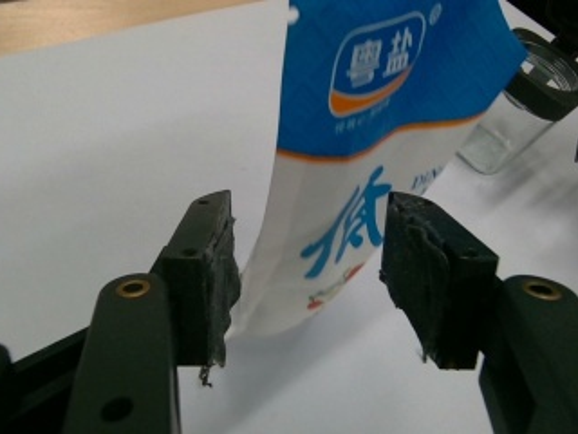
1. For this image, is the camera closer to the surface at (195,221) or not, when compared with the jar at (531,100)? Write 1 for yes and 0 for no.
1
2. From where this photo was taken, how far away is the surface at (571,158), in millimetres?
391
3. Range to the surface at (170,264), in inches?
2.9
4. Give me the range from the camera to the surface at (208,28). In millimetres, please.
337
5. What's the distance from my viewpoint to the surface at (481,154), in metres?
0.321
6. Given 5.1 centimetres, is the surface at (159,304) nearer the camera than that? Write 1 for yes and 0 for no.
0
